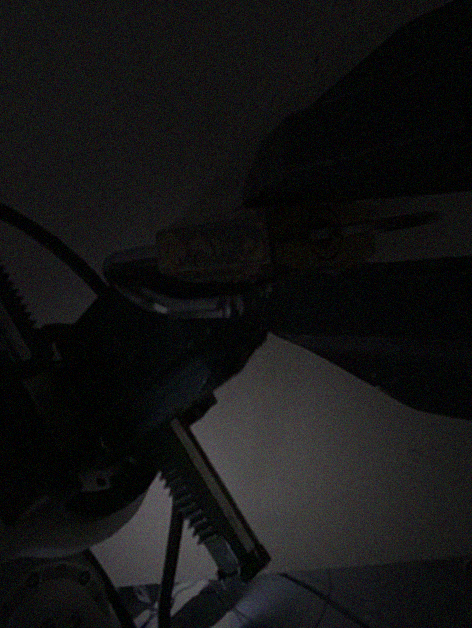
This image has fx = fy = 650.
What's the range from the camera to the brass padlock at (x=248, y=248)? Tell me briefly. I'd estimate 3.6 inches.
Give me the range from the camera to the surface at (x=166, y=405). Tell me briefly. The surface at (x=166, y=405) sits about 5.8 inches away.
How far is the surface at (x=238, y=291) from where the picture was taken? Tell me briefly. Roughly 4.4 inches.
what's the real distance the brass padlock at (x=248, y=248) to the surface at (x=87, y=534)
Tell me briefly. Around 3.7 inches, point to point.
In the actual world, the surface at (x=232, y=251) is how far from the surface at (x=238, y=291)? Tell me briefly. 0.8 inches or so.
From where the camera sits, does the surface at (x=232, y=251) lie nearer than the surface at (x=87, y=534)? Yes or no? yes
